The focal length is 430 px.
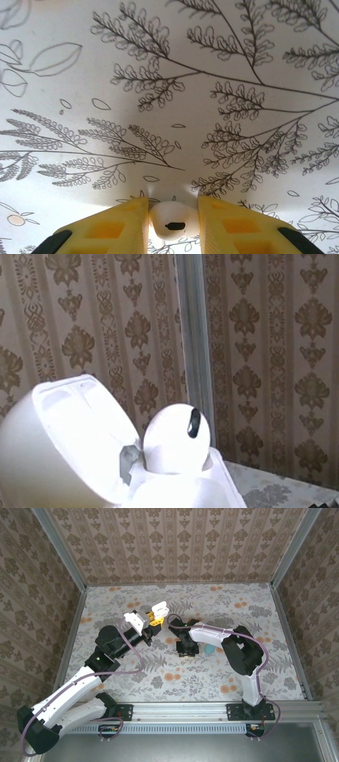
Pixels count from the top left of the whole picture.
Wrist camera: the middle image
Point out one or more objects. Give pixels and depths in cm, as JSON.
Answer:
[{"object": "lid", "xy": [47, 448], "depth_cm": 5.4}]

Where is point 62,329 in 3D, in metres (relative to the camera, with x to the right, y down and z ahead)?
(-0.174, -0.082, 0.700)

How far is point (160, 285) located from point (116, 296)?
0.117 m

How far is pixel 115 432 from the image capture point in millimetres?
83

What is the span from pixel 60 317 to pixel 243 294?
356 millimetres

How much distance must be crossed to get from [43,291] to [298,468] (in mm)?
594

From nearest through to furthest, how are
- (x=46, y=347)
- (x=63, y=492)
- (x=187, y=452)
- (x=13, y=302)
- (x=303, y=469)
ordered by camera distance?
(x=63, y=492), (x=187, y=452), (x=13, y=302), (x=46, y=347), (x=303, y=469)

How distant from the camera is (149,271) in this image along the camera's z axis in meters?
0.831

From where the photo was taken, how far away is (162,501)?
72 millimetres

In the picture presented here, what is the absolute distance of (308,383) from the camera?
79.5cm

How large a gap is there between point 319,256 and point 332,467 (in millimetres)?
389

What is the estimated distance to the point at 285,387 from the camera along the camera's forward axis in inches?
32.74

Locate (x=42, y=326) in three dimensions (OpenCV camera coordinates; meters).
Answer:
(-0.198, -0.084, 0.670)

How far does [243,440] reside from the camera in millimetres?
941

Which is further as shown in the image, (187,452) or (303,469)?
(303,469)

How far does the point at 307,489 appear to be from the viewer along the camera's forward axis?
2.476 feet

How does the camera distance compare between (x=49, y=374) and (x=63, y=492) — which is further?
(x=49, y=374)

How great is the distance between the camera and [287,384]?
0.828 m
